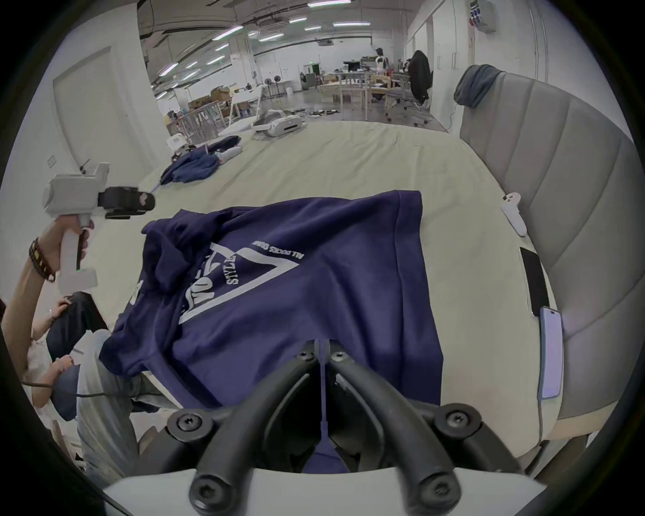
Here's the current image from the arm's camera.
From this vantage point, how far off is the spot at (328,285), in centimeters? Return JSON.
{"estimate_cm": 25.9}
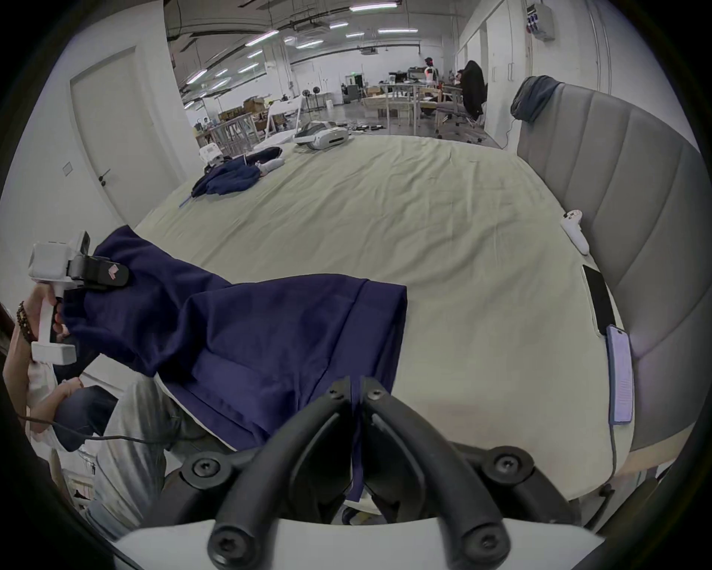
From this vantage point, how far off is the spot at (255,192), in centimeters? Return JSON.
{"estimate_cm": 55.3}
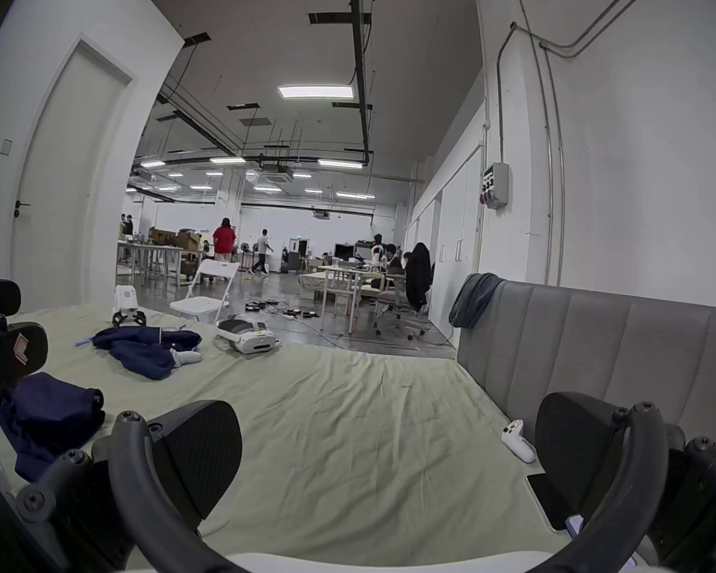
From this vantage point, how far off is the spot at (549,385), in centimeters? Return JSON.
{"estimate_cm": 45.1}
